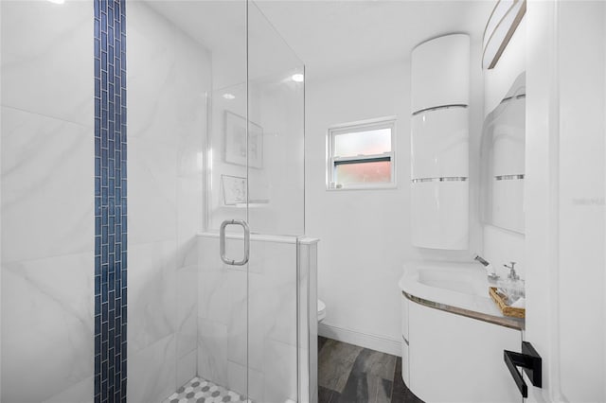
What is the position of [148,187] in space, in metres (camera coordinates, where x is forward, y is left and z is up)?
(1.21, 0.71, 0.06)

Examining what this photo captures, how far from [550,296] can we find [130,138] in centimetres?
145

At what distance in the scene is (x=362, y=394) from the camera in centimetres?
174

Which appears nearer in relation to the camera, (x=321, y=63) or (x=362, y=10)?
(x=362, y=10)

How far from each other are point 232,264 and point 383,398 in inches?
53.1

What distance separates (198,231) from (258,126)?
1.96 feet

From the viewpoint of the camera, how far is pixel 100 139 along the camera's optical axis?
1058 mm

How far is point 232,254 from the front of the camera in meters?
1.30

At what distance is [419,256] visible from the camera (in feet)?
7.34

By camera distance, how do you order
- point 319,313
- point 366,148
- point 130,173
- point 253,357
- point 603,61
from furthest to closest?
point 366,148 > point 319,313 > point 253,357 > point 130,173 > point 603,61

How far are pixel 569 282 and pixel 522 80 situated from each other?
4.23ft

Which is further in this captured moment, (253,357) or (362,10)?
(362,10)

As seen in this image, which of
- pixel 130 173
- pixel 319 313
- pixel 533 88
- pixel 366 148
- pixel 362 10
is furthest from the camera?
pixel 366 148

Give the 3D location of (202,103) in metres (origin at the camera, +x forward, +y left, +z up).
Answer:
(1.30, 0.50, 0.48)

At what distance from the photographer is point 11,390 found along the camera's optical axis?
881 mm

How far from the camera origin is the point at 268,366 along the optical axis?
1.42m

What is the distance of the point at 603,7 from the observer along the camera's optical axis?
42 centimetres

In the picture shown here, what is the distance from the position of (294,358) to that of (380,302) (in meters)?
1.13

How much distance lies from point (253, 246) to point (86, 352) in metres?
0.76

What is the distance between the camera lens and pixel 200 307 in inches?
53.1

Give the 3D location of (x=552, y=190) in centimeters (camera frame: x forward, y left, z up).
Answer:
(50, -47, 2)

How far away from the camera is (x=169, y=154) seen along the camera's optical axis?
1.27 meters

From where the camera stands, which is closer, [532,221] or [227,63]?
[532,221]
